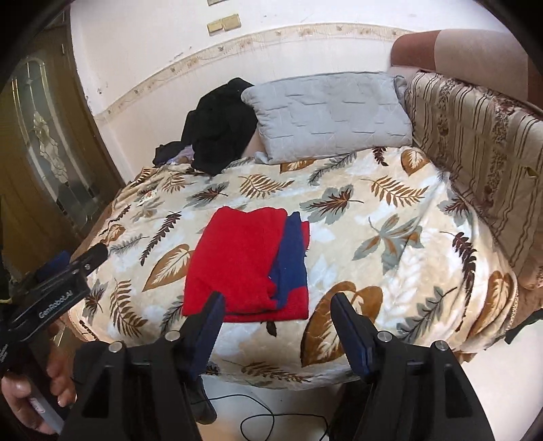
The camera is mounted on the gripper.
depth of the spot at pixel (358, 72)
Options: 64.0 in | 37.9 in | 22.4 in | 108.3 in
22.4 in
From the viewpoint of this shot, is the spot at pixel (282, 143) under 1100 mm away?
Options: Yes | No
Yes
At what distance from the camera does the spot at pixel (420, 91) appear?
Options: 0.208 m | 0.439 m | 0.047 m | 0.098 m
0.439 m
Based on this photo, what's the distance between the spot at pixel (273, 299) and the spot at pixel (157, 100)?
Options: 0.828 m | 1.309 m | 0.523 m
1.309 m
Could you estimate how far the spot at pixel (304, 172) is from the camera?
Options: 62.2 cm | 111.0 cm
62.2 cm
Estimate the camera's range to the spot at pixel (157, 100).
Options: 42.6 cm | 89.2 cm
89.2 cm
